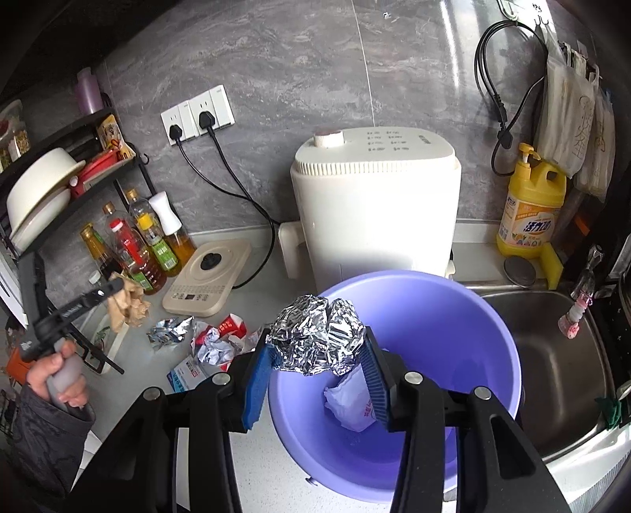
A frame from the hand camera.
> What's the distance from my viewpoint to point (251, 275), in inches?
20.0in.
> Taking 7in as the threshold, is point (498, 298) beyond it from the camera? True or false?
True.
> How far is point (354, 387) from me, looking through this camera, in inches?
9.9in.
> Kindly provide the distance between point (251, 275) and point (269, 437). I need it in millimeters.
334mm.
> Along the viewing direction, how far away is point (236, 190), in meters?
0.498m.
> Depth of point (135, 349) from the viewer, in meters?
0.402m.
